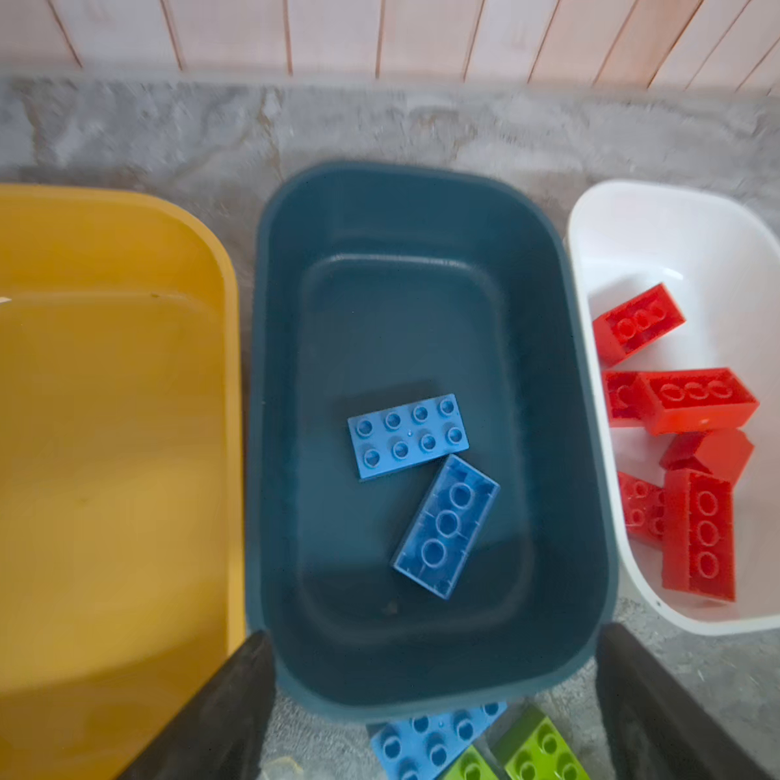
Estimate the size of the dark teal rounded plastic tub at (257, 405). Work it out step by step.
Physical span ≈ 24.5 cm
Edges: (430, 712), (436, 169)
Apparent span = √((436 − 430)² + (712 − 169)²) = 543 px
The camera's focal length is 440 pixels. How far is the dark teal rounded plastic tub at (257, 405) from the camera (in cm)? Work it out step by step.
Distance = focal length × physical span ÷ apparent span = 440 × 24.5 ÷ 543 = 19.9 cm
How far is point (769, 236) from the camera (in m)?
0.294
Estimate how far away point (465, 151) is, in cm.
33.6
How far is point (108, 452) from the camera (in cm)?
22.5
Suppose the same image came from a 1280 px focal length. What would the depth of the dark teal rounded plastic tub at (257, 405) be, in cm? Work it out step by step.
Distance = focal length × physical span ÷ apparent span = 1280 × 24.5 ÷ 543 = 57.8 cm
